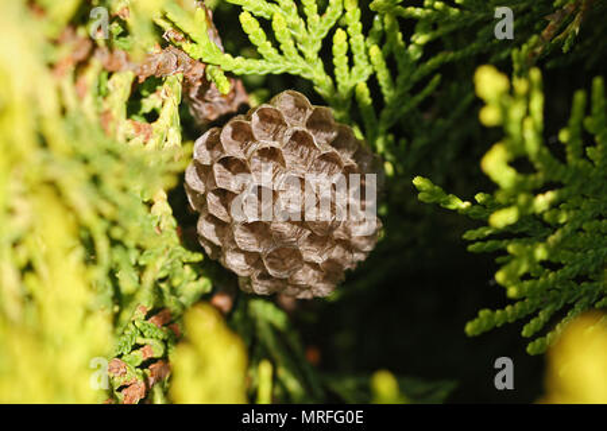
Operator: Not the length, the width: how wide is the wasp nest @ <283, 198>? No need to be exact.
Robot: about 32 millimeters
